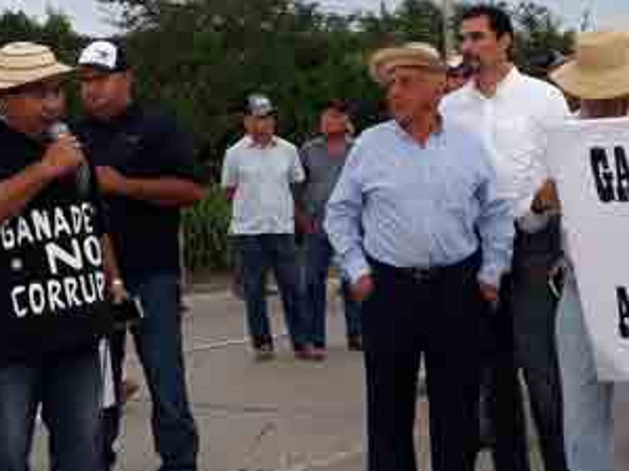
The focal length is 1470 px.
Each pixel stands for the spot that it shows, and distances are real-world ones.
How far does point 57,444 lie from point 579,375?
6.53ft

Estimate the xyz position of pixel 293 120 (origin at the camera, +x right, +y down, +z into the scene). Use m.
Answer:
(-0.43, -2.38, 30.66)

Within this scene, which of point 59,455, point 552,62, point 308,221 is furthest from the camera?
point 308,221

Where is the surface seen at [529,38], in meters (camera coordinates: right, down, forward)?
(6.19, -5.67, 42.45)

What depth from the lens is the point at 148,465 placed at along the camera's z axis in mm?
7673

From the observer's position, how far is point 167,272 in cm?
659

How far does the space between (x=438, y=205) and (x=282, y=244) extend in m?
6.57

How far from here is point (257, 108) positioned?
12206 millimetres

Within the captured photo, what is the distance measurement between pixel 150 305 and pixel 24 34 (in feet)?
104

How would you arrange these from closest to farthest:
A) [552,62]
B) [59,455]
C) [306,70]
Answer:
[59,455] < [552,62] < [306,70]

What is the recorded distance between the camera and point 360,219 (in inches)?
234

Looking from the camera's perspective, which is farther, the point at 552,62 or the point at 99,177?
the point at 552,62

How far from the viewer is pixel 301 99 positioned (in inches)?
1236

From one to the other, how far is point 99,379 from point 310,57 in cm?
2902

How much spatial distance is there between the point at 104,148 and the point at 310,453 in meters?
2.28

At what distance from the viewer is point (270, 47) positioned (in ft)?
107

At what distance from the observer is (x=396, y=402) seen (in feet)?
19.2

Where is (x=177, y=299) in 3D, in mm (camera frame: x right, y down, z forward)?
(-615, 289, 6656)

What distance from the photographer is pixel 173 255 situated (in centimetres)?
662

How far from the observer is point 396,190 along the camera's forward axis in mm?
5738

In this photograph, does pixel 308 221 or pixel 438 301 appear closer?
pixel 438 301

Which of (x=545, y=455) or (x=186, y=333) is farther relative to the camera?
(x=186, y=333)

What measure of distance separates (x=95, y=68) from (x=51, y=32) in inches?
1245
